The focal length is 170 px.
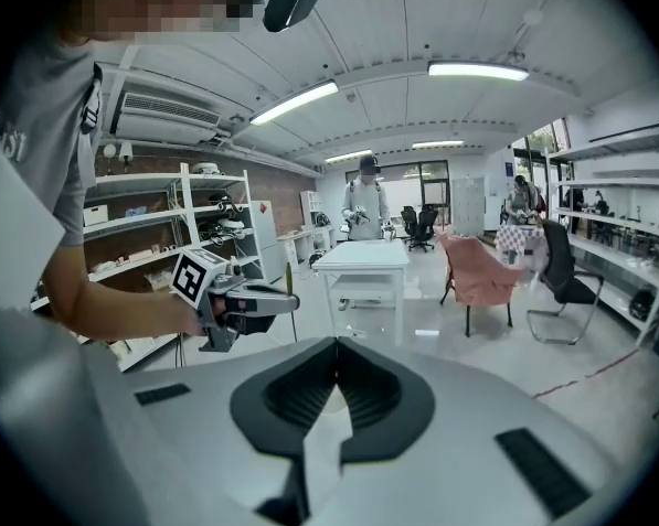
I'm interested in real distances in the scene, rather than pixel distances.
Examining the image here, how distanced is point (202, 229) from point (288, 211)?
264.6cm

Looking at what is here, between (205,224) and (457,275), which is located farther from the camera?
(205,224)

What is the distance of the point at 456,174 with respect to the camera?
360.5cm

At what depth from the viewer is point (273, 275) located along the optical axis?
2.941 m

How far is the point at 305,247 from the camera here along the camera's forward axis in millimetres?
4078

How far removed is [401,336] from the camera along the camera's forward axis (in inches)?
41.34

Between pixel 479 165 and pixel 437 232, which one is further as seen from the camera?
pixel 479 165

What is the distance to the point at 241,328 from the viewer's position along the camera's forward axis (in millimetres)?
265

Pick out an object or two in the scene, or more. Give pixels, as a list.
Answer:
- spoon (289, 280)

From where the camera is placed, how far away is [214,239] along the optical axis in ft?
6.052

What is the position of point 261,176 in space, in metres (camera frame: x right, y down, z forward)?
(-1.534, -1.892, 3.278)

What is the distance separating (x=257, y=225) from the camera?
255.2 cm

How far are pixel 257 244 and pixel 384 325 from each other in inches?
83.80

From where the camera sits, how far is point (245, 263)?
234.9 centimetres

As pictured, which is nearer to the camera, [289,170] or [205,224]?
[205,224]

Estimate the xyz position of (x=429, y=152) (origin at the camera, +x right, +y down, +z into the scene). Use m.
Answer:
(2.825, -3.107, 3.665)

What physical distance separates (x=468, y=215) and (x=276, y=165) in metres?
5.382

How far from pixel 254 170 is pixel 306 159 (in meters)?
1.596
